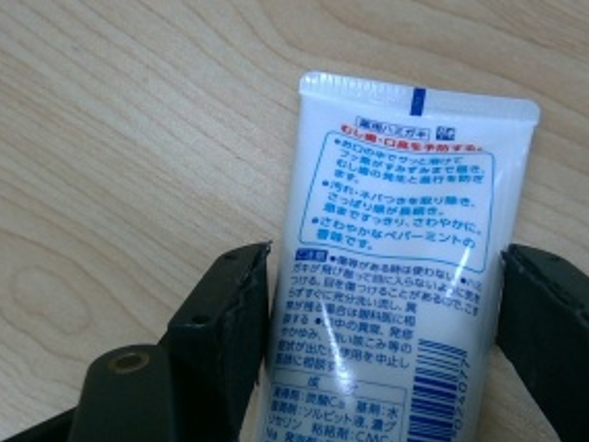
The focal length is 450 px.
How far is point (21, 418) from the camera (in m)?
0.112
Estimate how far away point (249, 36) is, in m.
0.128
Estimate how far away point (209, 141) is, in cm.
12.3
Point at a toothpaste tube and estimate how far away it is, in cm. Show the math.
Pixel: (412, 151)
Endpoints: (277, 282), (494, 310)
Apparent span = sqrt((494 - 277)^2 + (310 - 282)^2) = 219 px
Actual span ≈ 4.2 cm
Distance from the camera = focal length * actual span / apparent span = 450 * 4.2 / 219 = 8.6 cm
